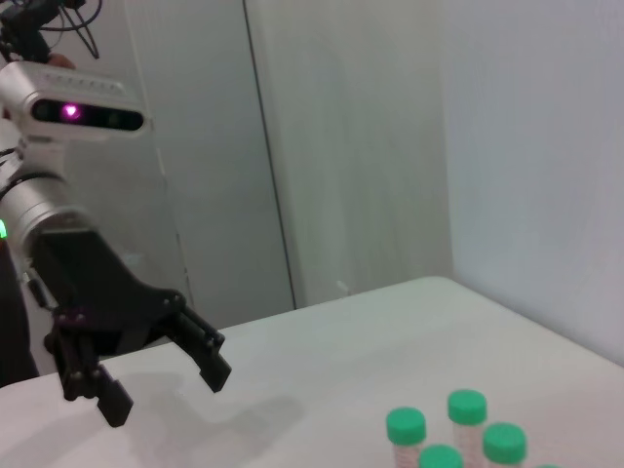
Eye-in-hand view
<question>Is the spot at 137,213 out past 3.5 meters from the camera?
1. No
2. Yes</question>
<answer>1</answer>
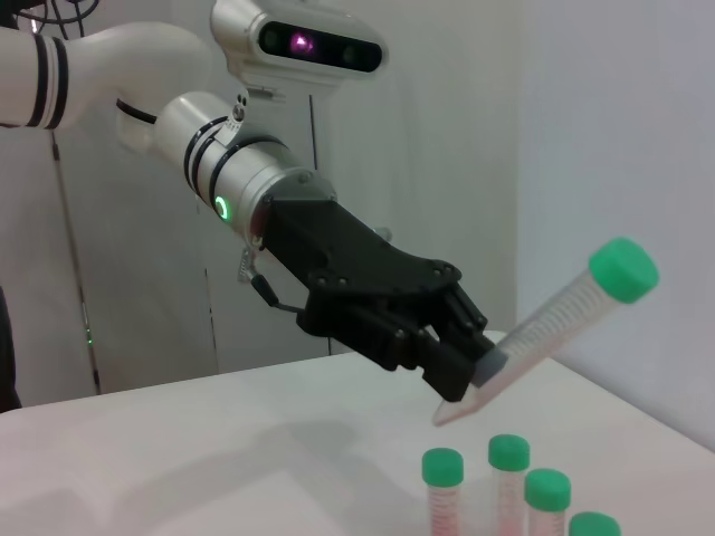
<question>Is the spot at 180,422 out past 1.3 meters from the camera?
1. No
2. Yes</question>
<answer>1</answer>
